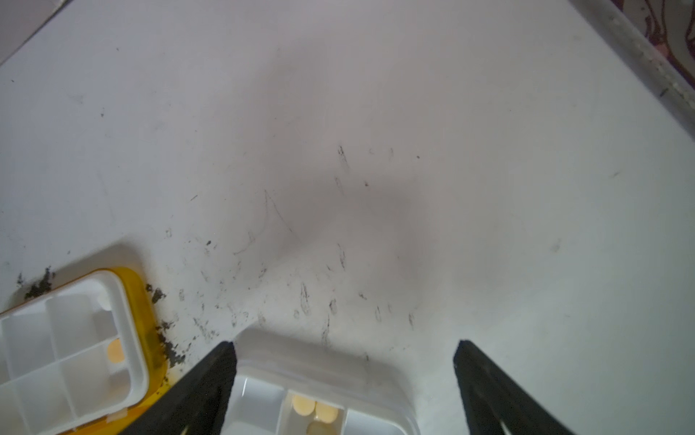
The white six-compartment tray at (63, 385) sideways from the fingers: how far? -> Left: 5.6 inches.
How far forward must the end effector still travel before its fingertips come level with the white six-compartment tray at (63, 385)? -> 0.4 inches.
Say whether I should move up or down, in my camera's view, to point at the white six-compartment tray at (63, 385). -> Down.
